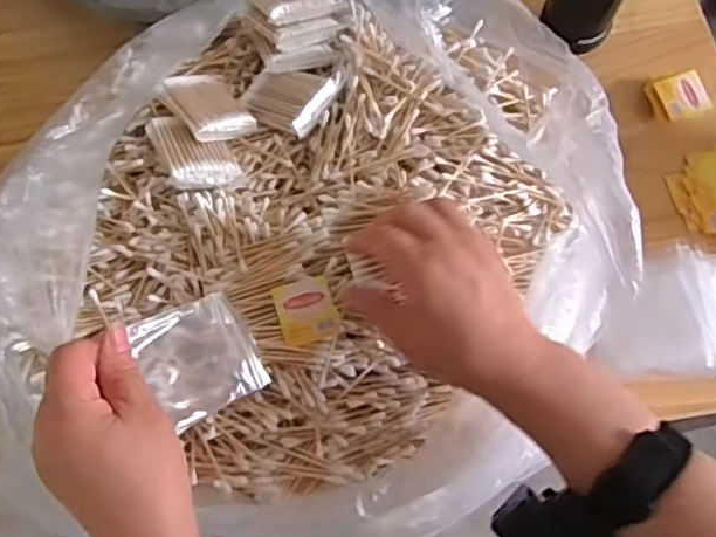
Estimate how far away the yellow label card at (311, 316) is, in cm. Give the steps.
Edges: (297, 280), (318, 344)
Real size ≈ 4.7 cm
Size in pixels = √((318 − 297)² + (344 − 280)²) = 67 px
Focal length ≈ 730 px
Depth = focal length × real size ÷ size in pixels = 730 × 4.7 ÷ 67 = 51.2 cm
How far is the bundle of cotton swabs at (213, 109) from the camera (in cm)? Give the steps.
Edges: (178, 76), (237, 138)
Real size ≈ 6.9 cm
Size in pixels = √((237 − 178)² + (138 − 76)²) = 86 px
Depth = focal length × real size ÷ size in pixels = 730 × 6.9 ÷ 86 = 58.6 cm
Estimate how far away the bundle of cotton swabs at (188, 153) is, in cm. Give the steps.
Edges: (146, 124), (240, 185)
Real size ≈ 8.6 cm
Size in pixels = √((240 − 146)² + (185 − 124)²) = 112 px
Depth = focal length × real size ÷ size in pixels = 730 × 8.6 ÷ 112 = 56.1 cm
